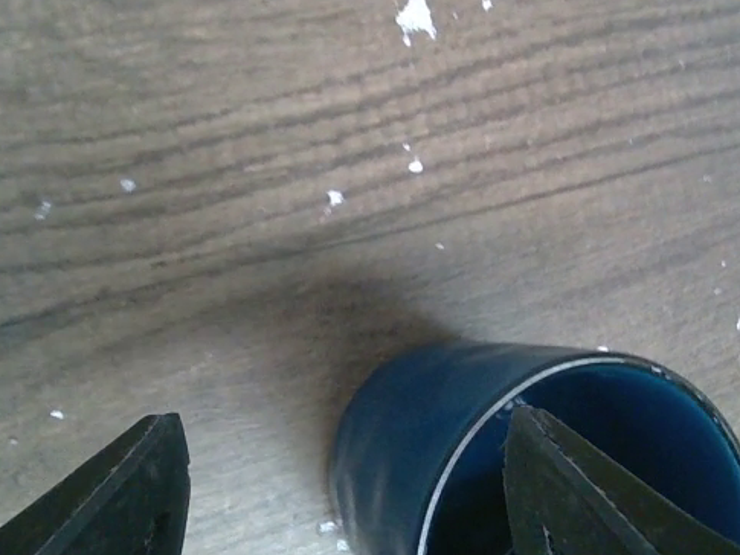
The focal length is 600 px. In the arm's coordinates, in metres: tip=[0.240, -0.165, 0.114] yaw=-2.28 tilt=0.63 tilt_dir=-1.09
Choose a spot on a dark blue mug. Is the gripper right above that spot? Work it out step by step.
Dark blue mug: at (417, 459)
Spot straight below the gripper: (261, 381)
Offset right in the picture ≈ 0.025 m
Offset up in the picture ≈ -0.010 m
Picture right, in the arm's axes = (cos(yaw), sin(yaw)) = (cos(-2.28), sin(-2.28)) = (-0.651, -0.759)
Picture up, in the arm's axes = (-sin(yaw), cos(yaw)) = (0.759, -0.651)
Move = offset right * picture right + offset up * picture up = 0.025 * (-0.651, -0.759) + (-0.010) * (0.759, -0.651) = (-0.024, -0.012) m
New position = tip + move = (0.240, -0.165) + (-0.024, -0.012) = (0.216, -0.177) m
Length of the move = sqrt((-0.024)^2 + (-0.012)^2) = 0.027 m
Lined up (within 0.02 m)? 0.027 >= 0.02, so no
